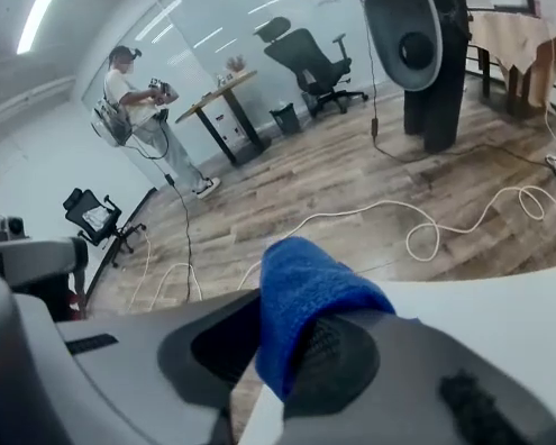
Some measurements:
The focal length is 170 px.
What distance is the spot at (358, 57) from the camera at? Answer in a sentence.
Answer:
The depth is 1.48 meters.
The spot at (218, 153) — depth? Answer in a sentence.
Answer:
It's roughly 2.46 meters from the lens.
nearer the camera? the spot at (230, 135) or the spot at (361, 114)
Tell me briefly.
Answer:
Looks like the spot at (361, 114).
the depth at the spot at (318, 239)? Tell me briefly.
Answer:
Maybe 0.77 meters.
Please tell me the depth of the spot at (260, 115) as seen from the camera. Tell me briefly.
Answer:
Looks like 2.11 meters.
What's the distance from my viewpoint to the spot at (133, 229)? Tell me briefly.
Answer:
Around 1.89 meters.
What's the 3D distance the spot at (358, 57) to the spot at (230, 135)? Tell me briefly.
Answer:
approx 2.06 meters
